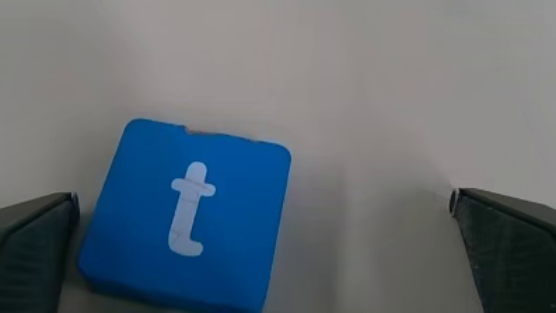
Operator: width of the blue block?
(A) 0.015 m (B) 0.031 m
Robot: B
